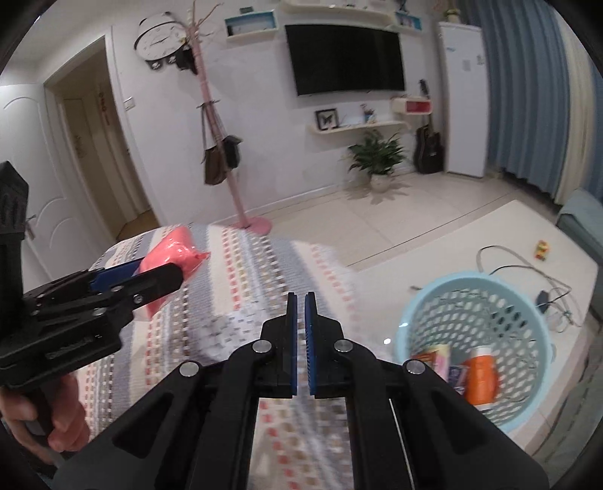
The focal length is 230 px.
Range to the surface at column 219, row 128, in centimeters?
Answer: 127.6 centimeters
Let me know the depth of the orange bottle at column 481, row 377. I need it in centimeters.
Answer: 24.8 centimeters
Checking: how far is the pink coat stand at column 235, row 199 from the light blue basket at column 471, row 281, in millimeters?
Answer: 1555 millimeters
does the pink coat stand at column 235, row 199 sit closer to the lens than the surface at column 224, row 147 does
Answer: no
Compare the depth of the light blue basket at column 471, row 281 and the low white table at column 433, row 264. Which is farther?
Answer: the low white table
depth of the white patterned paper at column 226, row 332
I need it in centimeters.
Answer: 22.2 centimeters
